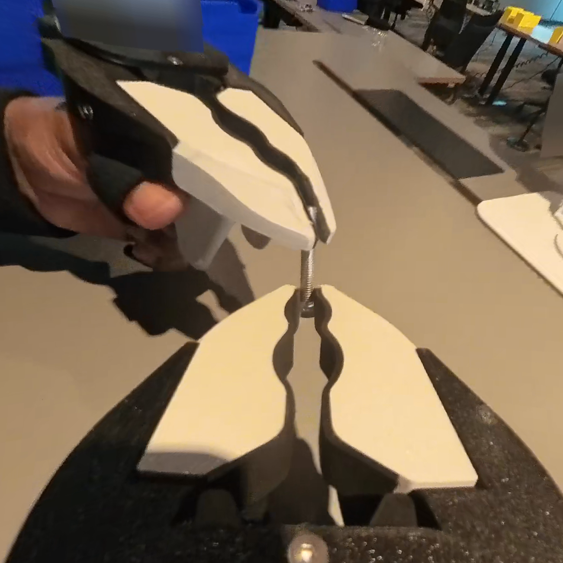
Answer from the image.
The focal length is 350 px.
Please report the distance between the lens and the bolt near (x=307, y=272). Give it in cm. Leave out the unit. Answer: 13.7
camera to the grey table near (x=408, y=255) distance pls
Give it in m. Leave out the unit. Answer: 0.317
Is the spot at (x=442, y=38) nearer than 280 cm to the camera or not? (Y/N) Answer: N
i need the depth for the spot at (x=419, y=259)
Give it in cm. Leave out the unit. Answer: 31.5
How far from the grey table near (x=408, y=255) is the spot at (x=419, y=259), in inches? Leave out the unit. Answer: 0.4
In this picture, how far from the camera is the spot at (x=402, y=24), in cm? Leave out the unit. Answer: 466.0
